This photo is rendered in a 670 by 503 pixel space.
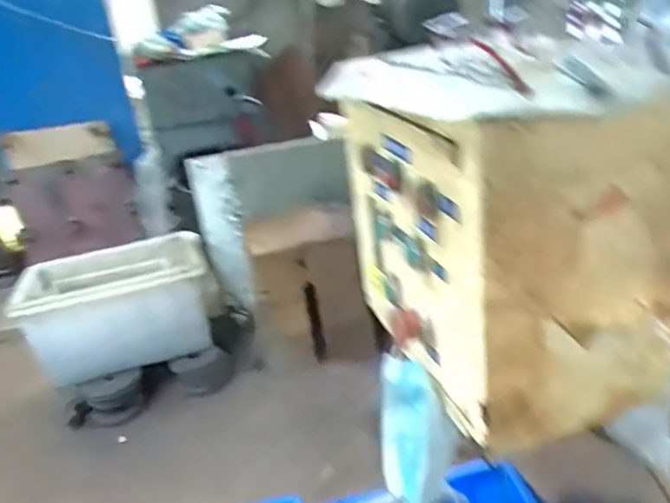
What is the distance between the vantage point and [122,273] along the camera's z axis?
7.746ft

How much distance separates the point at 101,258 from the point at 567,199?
7.355 ft

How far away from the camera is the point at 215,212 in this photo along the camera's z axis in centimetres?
227.5

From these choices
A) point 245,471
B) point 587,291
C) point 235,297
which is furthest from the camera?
point 235,297

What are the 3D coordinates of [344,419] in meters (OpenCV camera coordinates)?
(0.033, 0.566, 1.925)

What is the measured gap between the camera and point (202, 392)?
7.176 feet

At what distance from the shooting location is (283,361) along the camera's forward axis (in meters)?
2.228

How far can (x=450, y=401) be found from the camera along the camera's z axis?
0.513m

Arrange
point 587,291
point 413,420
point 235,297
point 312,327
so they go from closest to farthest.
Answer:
1. point 587,291
2. point 413,420
3. point 312,327
4. point 235,297

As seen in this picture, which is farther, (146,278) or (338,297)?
(338,297)

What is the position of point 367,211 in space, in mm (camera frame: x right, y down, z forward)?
(35, -44, 616)

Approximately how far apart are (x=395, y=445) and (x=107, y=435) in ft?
5.885

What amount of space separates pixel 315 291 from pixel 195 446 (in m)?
0.691

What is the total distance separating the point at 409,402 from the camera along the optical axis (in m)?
0.562

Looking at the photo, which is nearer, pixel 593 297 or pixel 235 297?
pixel 593 297

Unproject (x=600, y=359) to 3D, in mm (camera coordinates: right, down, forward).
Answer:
(217, 88, 460)

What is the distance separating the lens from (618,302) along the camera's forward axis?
0.440 metres

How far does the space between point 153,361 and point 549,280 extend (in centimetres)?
202.7

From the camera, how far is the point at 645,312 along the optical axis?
1.481ft

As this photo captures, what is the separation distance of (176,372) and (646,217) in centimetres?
199.8

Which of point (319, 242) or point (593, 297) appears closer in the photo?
point (593, 297)

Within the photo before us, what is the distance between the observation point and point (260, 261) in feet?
6.885

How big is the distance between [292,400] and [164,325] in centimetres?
57.1
